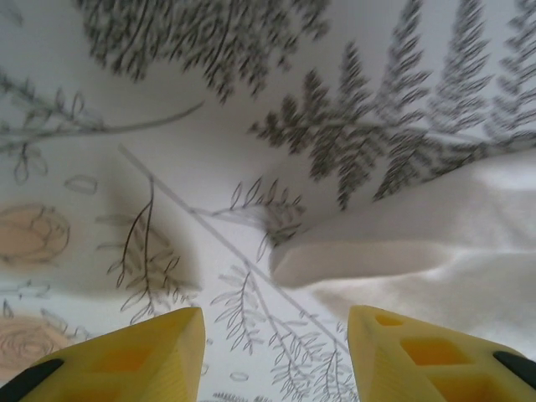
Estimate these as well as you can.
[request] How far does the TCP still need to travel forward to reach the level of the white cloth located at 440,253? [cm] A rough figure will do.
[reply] 3 centimeters
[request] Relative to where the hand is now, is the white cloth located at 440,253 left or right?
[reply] right
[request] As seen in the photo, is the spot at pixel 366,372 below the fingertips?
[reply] yes
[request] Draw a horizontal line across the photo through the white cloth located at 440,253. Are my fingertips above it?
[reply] no
